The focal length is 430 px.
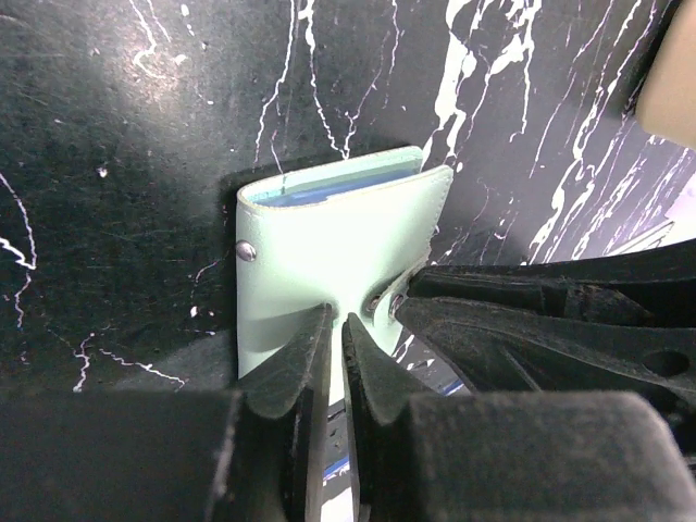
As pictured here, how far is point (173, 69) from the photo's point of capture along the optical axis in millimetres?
89

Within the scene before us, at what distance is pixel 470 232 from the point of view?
22.0 centimetres

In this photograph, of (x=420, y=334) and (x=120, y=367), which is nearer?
(x=120, y=367)

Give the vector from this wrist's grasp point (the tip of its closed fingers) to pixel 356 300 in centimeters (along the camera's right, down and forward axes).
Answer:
(0.8, -0.6, 0.4)

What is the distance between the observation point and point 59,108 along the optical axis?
80 millimetres

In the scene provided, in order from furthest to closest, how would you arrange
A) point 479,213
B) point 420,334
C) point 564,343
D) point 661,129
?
1. point 661,129
2. point 479,213
3. point 420,334
4. point 564,343

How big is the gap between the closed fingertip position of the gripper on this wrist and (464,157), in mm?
88

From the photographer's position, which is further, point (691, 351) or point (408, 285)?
point (408, 285)

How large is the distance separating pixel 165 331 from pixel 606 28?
0.22 metres

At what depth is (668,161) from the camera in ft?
1.32

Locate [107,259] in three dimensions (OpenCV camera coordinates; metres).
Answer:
(-0.057, -0.001, 0.103)

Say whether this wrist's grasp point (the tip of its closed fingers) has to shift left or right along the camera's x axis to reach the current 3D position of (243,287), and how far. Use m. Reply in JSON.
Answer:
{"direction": "left", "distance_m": 0.027}

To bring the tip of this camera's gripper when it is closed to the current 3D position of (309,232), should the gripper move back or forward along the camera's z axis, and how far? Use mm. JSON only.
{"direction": "back", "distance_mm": 30}

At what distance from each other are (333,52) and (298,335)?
0.246ft

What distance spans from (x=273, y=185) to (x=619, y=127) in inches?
10.09

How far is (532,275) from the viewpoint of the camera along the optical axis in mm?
144

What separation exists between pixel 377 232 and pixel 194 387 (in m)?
0.09

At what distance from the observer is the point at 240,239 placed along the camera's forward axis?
11.7cm

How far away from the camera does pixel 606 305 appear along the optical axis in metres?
0.14

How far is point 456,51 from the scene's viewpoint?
13.8cm

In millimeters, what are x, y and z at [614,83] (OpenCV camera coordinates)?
(149, -98, 229)

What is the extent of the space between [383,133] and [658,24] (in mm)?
193

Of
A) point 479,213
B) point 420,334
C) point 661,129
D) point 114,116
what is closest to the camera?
point 114,116

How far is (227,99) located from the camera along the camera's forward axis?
100mm

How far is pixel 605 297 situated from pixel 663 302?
0.01m

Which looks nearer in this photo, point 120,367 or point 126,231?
point 126,231

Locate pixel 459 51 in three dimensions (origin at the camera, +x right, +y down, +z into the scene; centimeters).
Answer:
(3.9, -7.0, 14.0)
